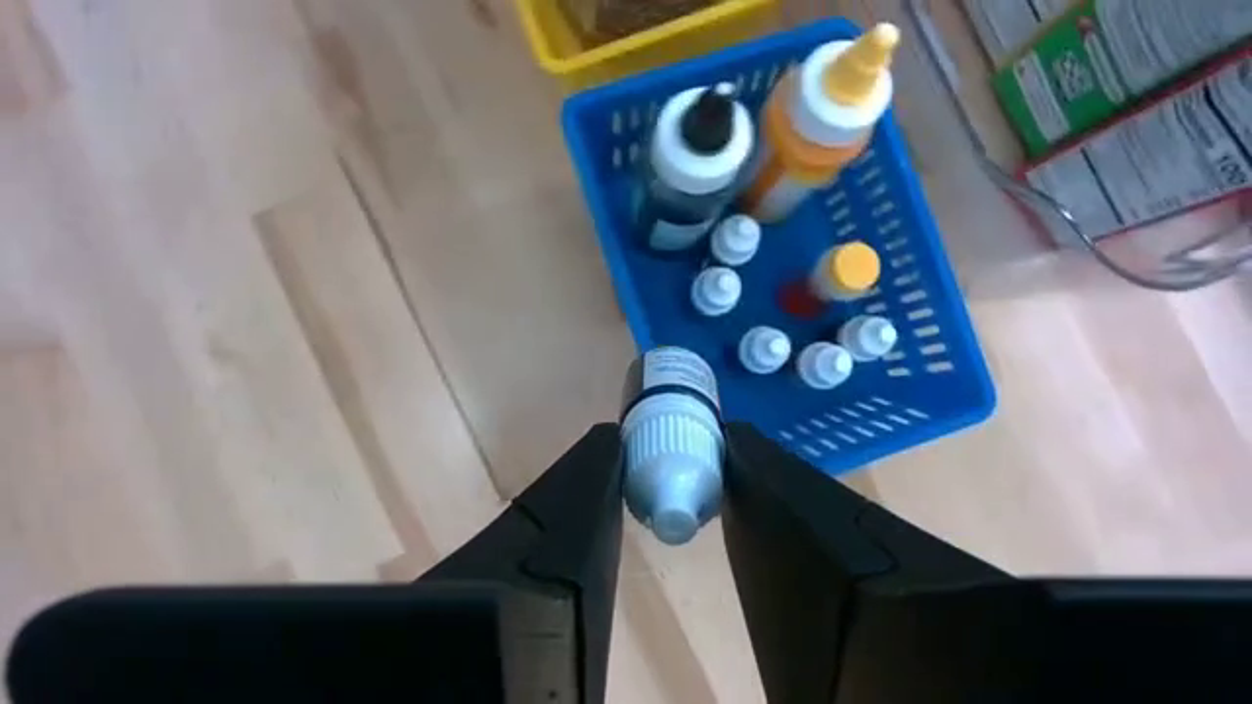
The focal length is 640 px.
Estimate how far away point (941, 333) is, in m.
0.231
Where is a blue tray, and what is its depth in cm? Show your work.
Position in the image: (920, 394)
Opposite edges: (624, 314), (925, 205)
Span in pixels = sqrt((925 - 624)**2 + (314 - 205)**2) = 320 px
Actual span ~ 11.4 cm
Distance = focal length * actual span / span in pixels = 640 * 11.4 / 320 = 22.8 cm
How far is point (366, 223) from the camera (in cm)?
26.9
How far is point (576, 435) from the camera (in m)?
0.267
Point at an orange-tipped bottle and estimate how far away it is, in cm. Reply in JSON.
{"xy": [828, 104], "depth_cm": 18.2}
